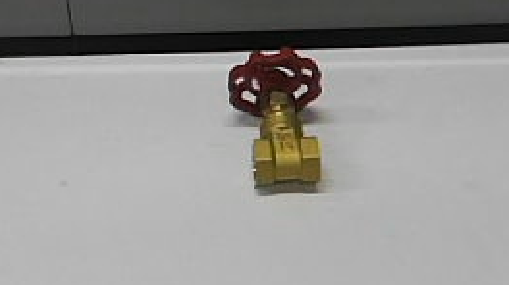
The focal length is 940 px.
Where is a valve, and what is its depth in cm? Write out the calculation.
Pixel: (270, 87)
Edge pixels: (272, 53), (282, 182)
Apparent size = √((282 − 272)² + (182 − 53)²) = 129 px
Real size ≈ 7.2 cm
Distance from the camera = focal length × real size ÷ apparent size = 940 × 7.2 ÷ 129 = 52.5 cm
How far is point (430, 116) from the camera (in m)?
0.551
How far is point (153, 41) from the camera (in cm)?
58.5
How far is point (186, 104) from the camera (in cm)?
54.6
